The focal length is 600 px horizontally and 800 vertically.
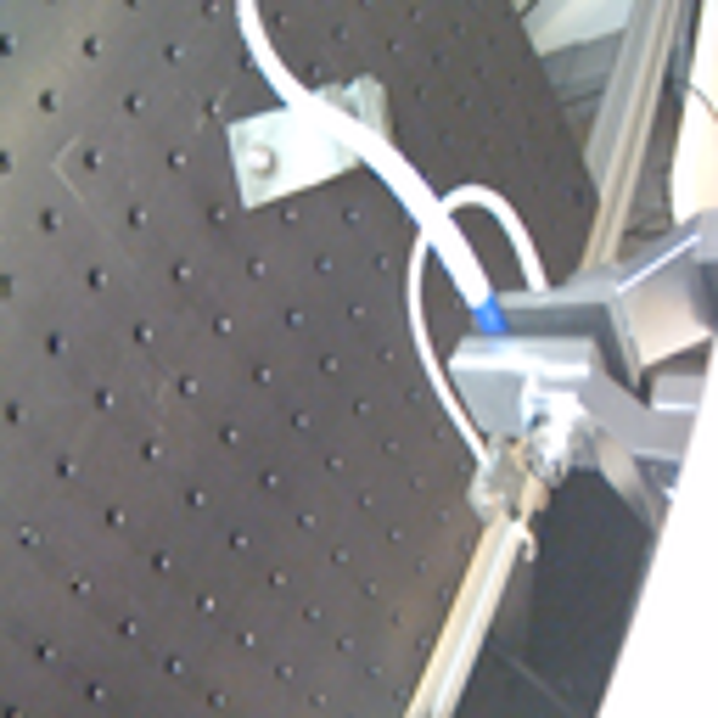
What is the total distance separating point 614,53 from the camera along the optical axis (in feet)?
2.48

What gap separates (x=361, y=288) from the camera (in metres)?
0.29

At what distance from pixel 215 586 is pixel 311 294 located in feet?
0.35

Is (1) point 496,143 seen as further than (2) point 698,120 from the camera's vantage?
No

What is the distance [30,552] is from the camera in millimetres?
200

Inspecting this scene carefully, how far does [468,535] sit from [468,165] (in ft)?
0.54

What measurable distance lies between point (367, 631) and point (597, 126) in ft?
1.33

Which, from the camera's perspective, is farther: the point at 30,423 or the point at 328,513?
the point at 328,513

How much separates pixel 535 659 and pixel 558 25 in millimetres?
878

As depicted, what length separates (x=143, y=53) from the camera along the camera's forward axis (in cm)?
22.2

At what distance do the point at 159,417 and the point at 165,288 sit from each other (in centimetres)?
3.9

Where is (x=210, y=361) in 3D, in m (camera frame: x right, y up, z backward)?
(-0.061, 0.001, -0.244)

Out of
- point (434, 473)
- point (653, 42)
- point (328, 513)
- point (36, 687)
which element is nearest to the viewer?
point (36, 687)

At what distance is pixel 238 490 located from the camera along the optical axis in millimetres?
253

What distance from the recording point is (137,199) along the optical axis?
0.22 metres

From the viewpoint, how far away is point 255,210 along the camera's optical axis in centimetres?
25.5

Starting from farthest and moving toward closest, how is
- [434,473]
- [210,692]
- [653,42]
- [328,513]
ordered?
[653,42] → [434,473] → [328,513] → [210,692]

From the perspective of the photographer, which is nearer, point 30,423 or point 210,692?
point 30,423

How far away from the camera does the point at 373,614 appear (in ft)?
0.98

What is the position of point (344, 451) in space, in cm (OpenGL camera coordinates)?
(-0.5, -3.2, -28.6)

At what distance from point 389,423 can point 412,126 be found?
0.12 meters

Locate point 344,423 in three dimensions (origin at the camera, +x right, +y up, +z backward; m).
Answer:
(-0.005, -0.022, -0.286)

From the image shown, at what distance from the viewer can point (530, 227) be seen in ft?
1.23
